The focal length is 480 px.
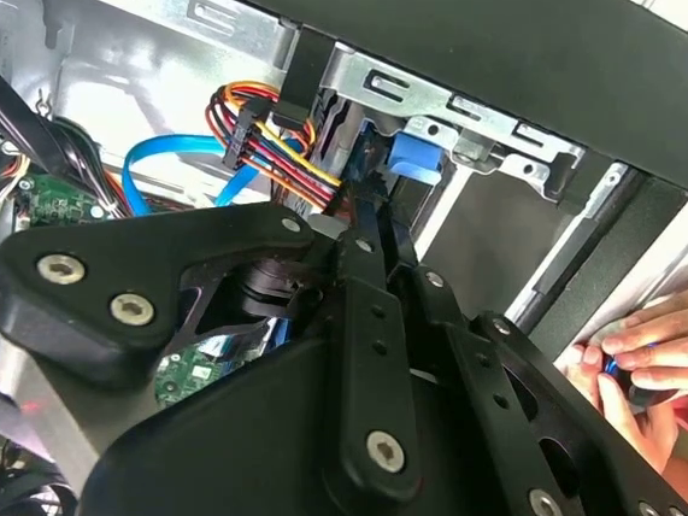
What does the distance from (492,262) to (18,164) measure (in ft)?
0.845

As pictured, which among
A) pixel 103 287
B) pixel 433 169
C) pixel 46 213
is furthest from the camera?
pixel 46 213

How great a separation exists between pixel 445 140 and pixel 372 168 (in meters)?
0.025

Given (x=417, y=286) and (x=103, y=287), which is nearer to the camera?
(x=103, y=287)

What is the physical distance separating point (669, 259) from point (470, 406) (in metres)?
0.399

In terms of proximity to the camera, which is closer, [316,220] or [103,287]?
[103,287]

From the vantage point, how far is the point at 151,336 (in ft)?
0.218

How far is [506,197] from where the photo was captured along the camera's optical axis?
22.9 cm

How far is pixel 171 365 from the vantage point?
1.232 feet

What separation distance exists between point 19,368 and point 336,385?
0.045 meters

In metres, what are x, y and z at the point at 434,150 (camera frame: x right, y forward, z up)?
(0.029, 0.151, 0.034)

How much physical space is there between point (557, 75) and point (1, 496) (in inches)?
16.64

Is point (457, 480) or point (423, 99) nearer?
point (457, 480)

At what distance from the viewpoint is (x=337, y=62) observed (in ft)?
0.399

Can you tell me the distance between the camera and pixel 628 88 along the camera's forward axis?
129 mm

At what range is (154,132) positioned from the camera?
29.1 centimetres

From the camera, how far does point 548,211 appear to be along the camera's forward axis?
0.180 meters

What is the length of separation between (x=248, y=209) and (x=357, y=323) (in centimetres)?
3.9

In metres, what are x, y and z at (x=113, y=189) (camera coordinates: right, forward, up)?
(-0.115, 0.235, 0.034)

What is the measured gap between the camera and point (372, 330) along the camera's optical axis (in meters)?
0.085

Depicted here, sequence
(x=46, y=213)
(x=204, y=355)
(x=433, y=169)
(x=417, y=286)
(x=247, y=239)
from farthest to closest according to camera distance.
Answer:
(x=204, y=355)
(x=46, y=213)
(x=433, y=169)
(x=417, y=286)
(x=247, y=239)

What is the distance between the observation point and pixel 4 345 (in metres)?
0.065

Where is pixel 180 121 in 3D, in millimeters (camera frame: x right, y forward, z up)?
(-101, 289, 84)
